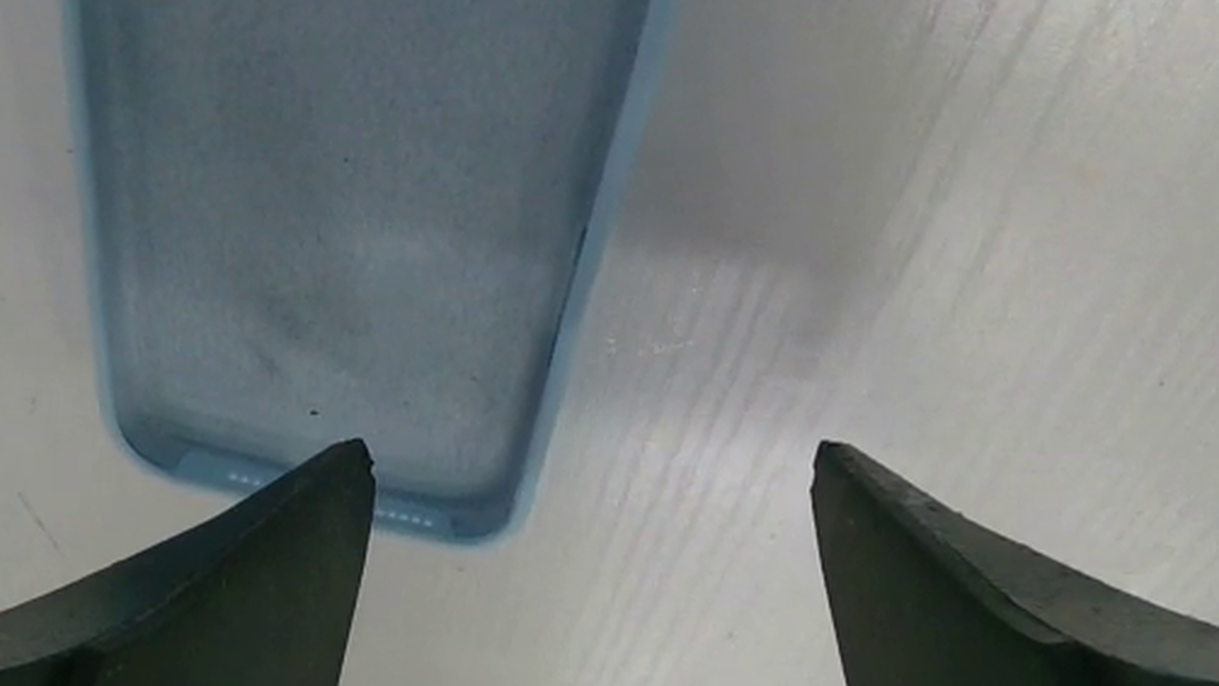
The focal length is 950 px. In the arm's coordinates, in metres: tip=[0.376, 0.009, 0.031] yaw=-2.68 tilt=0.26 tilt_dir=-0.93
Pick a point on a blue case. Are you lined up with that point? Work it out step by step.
Blue case: pixel (362, 64)
Where the gripper would land: (599, 384)
Offset right in the image ≈ -0.032 m
Offset up in the image ≈ 0.057 m
Image right, in the arm's axes = (cos(yaw), sin(yaw)) = (cos(-2.68), sin(-2.68)) = (-0.895, -0.445)
Image up, in the arm's axes = (-sin(yaw), cos(yaw)) = (0.445, -0.895)
Move = offset right × image right + offset up × image up = -0.032 × (-0.895, -0.445) + 0.057 × (0.445, -0.895) = (0.054, -0.037) m
Goal = tip + move = (0.376, 0.009) + (0.054, -0.037) = (0.430, -0.028) m
Length of the move = √(0.054² + (-0.037)²) = 0.065 m
Lined up (within 0.02 m)? 0.065 ≥ 0.02, so no
